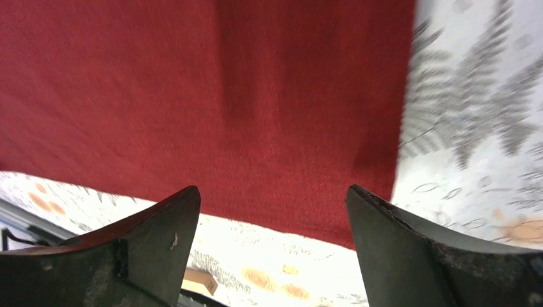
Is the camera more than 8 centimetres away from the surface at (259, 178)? yes
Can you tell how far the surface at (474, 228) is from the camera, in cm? 15
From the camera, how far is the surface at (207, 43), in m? 0.14
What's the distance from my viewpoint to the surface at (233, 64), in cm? 15
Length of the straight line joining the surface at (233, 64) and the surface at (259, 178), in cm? 8
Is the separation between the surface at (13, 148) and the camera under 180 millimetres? no
